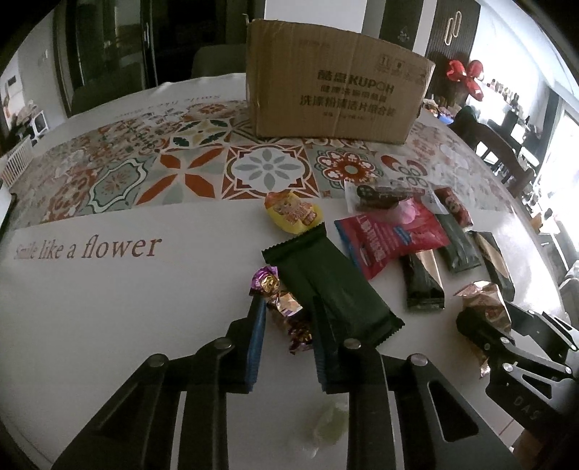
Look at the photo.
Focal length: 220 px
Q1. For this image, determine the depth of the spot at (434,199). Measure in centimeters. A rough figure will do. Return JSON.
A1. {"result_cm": 18}

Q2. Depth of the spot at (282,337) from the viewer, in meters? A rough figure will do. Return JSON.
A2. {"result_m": 0.12}

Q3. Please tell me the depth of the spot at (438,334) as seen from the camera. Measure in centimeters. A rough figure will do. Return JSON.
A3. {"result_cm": 13}

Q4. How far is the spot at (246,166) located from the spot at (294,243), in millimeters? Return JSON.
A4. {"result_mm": 114}

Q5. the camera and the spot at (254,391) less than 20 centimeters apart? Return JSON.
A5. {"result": true}

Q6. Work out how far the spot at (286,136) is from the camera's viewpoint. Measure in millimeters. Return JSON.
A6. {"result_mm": 258}

